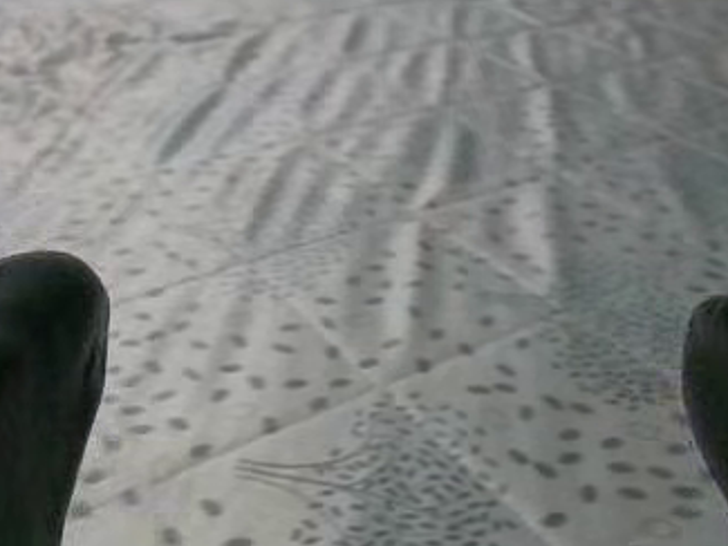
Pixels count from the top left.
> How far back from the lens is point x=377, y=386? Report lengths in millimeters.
346
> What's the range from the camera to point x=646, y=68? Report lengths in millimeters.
659
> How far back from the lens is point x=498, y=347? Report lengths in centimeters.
37.0
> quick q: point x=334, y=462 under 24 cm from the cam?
no
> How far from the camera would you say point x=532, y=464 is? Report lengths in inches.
12.5
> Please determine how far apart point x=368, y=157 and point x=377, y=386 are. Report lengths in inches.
7.7
